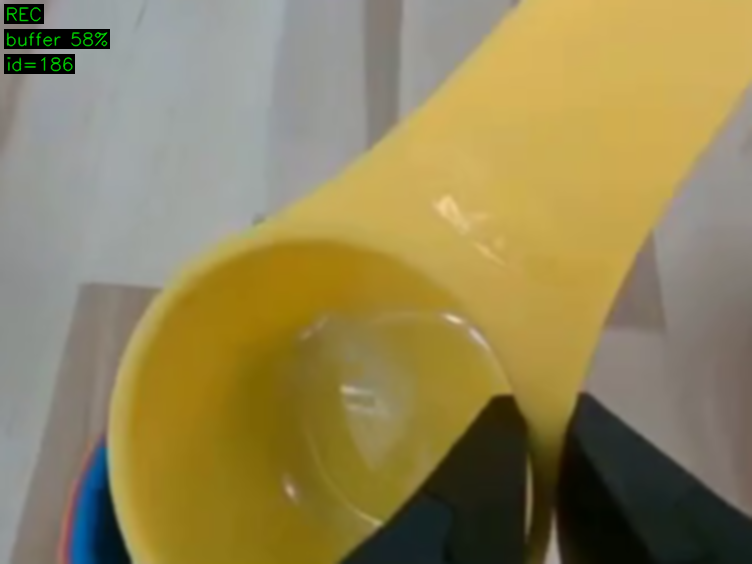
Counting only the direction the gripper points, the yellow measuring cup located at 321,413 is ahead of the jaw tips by 0.5 inches.
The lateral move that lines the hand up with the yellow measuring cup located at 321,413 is 1.4 inches to the left.
